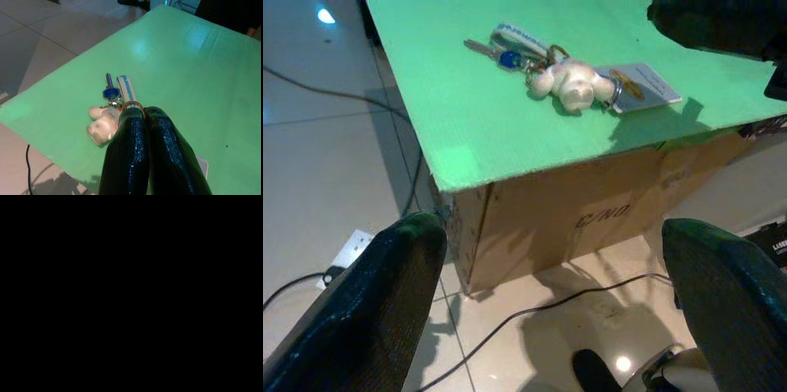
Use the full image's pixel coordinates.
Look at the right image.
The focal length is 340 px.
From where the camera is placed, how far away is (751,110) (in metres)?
0.251

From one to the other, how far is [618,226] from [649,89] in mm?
498

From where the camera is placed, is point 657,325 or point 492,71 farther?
point 657,325

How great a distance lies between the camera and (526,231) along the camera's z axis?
1.589 feet

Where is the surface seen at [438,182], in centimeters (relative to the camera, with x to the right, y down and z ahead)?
(-4.3, -0.7, 15.7)

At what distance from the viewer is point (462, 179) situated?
15.9cm

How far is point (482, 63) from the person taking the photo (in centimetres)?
20.8

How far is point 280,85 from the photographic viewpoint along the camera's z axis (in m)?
0.829

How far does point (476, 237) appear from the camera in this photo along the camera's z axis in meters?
0.456

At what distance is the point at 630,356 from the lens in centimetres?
72.5

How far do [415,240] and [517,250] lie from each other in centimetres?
48.3

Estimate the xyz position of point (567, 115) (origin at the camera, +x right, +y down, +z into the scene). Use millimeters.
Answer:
(23, -49, 197)

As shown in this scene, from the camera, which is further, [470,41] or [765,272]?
[470,41]

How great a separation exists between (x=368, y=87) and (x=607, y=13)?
2.600 feet

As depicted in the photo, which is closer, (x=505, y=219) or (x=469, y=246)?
(x=505, y=219)

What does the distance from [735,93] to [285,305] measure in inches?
29.41

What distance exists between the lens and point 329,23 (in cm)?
96.2
